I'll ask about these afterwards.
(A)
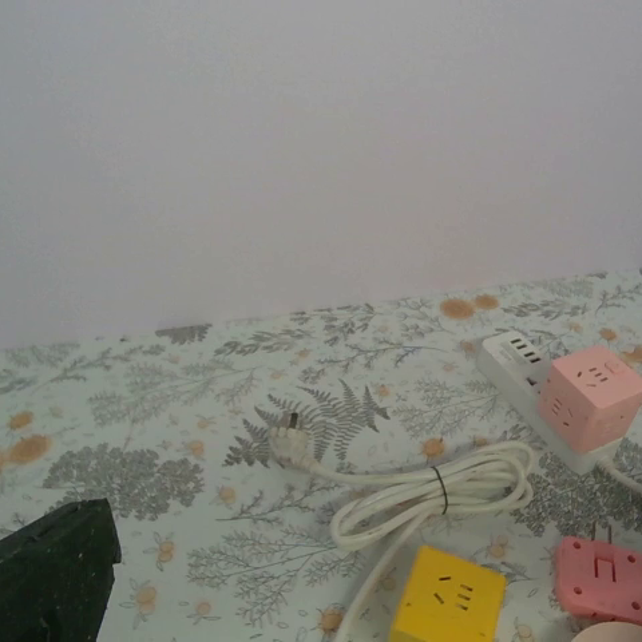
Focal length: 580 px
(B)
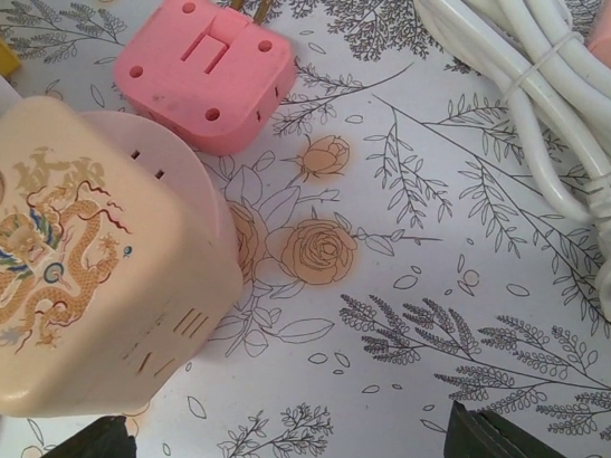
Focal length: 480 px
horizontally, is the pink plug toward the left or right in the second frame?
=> Left.
